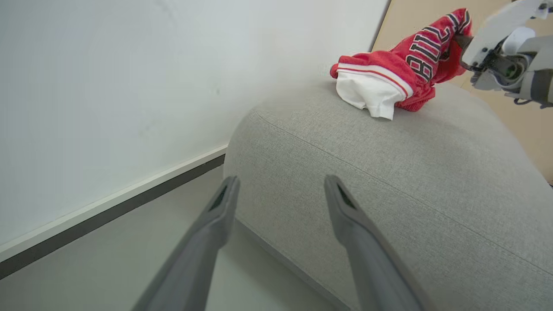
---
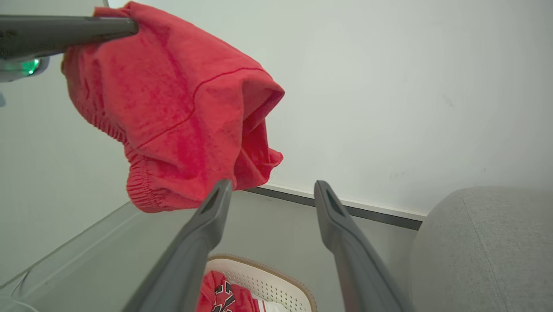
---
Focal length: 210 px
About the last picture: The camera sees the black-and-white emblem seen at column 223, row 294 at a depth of 46.8 cm.
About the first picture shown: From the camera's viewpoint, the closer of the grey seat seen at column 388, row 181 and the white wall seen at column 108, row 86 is the grey seat.
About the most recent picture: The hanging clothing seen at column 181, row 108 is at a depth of 15.0 cm.
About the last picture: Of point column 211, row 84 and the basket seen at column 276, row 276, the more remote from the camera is the basket seen at column 276, row 276.
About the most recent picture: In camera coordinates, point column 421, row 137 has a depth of 58.5 cm.
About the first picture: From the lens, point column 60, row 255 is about 40.4 cm away.
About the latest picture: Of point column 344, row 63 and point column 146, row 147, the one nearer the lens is point column 146, row 147.
